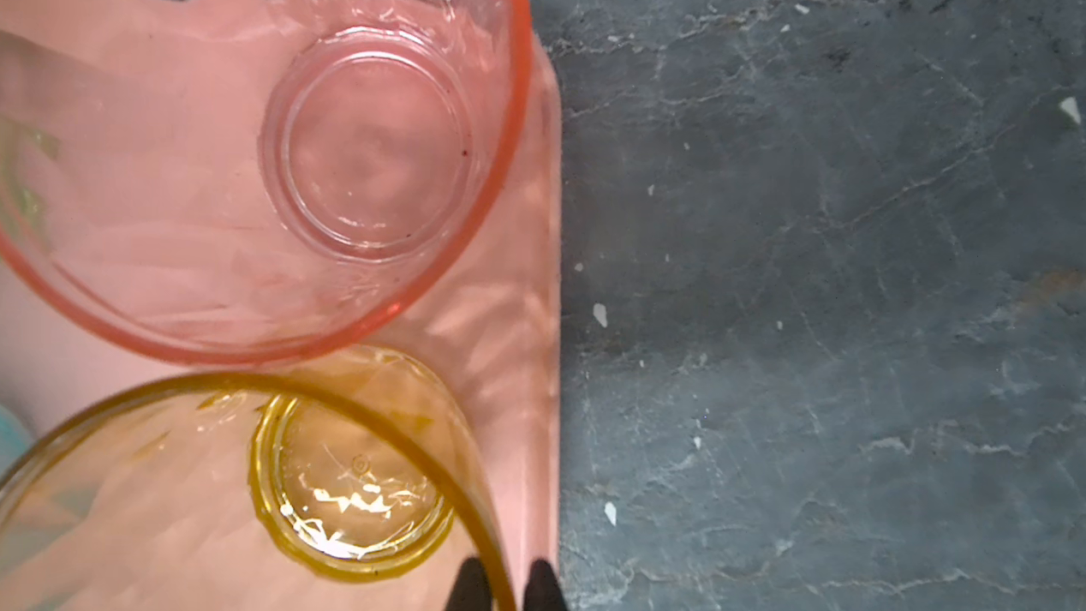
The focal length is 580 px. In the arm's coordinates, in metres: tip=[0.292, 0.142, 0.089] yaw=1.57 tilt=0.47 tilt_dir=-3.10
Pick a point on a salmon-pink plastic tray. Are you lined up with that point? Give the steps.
Salmon-pink plastic tray: pixel (537, 273)
Where the gripper would land: (506, 438)
Gap right in the picture ≈ 0.009 m
Gap up in the picture ≈ 0.046 m
Picture right, in the arm's axes = (cos(yaw), sin(yaw)) = (cos(1.57), sin(1.57)) = (0.001, 1.000)
Picture up, in the arm's axes = (-sin(yaw), cos(yaw)) = (-1.000, 0.001)
Move = gap right × picture right + gap up × picture up = 0.009 × (0.001, 1.000) + 0.046 × (-1.000, 0.001) = (-0.046, 0.009) m
Goal = tip + move = (0.292, 0.142) + (-0.046, 0.009) = (0.246, 0.151) m
Distance to move = √((-0.046)² + 0.009²) = 0.047 m
Lined up (within 0.02 m)? 0.047 ≥ 0.02, so no
